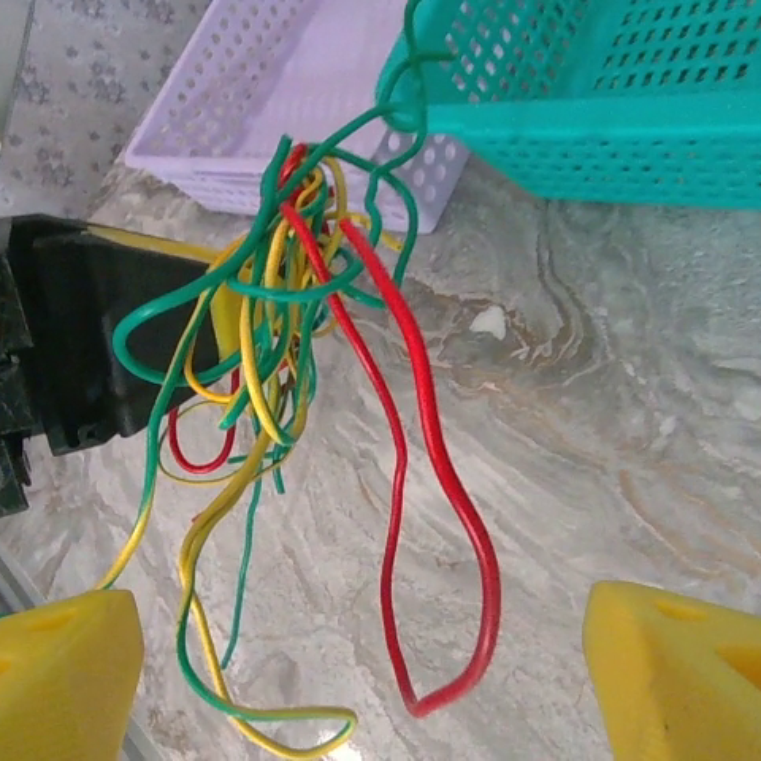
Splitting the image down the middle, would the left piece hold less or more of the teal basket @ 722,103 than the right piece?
Less.
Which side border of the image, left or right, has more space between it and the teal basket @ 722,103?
Left.
